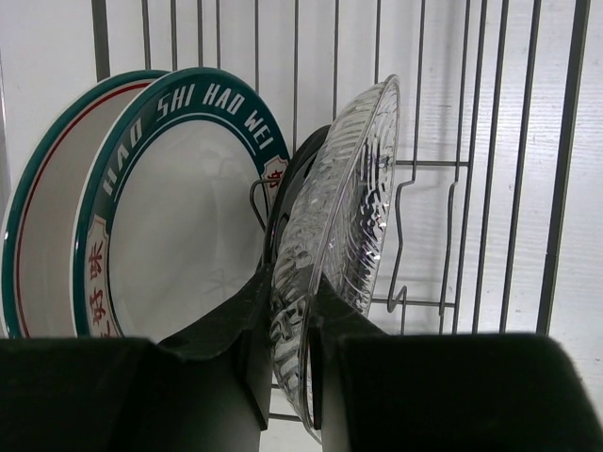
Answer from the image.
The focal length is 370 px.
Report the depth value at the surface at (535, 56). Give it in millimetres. 270 millimetres
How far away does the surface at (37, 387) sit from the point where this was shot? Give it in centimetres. 3.1 centimetres
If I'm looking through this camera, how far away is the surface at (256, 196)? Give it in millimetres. 264 millimetres
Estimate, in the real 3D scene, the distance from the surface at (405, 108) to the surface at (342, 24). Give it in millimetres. 82 millimetres
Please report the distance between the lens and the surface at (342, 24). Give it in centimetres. 28.4 centimetres
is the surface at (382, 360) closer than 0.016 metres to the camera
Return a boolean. False
